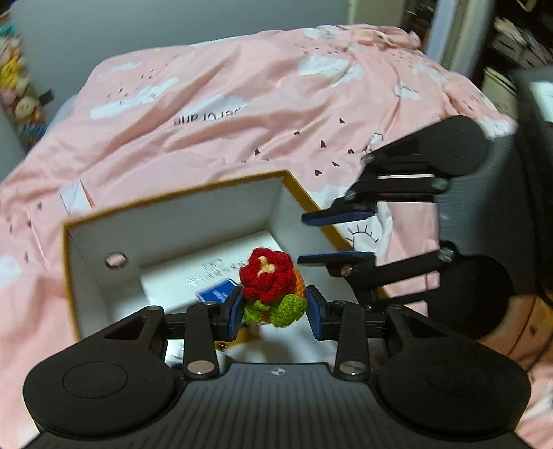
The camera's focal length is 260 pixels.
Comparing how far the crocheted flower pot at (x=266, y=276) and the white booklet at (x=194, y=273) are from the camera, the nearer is the crocheted flower pot.
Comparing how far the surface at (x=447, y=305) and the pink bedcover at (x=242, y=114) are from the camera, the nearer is the surface at (x=447, y=305).
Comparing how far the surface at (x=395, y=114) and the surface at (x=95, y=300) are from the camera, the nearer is the surface at (x=95, y=300).
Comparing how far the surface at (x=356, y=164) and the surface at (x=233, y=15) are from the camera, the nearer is the surface at (x=356, y=164).
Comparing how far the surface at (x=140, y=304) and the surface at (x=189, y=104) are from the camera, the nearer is the surface at (x=140, y=304).
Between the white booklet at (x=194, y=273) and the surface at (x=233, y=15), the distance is 1.89 meters.
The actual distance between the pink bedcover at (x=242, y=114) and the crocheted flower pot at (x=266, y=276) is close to 0.35 meters.
